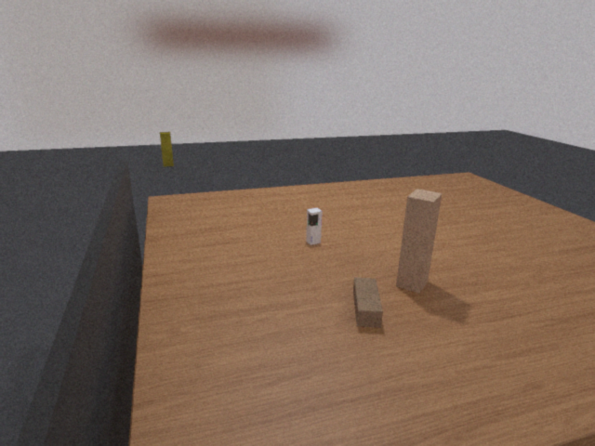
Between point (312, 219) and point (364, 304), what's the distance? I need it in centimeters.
28 cm
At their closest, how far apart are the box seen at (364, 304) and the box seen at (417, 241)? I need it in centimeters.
5 cm
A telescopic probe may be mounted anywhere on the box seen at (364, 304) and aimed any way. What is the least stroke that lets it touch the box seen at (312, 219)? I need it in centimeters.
20 cm
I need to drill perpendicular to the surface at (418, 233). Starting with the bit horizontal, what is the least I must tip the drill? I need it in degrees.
0 degrees
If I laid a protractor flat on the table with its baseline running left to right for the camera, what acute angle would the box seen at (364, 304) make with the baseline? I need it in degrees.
86 degrees
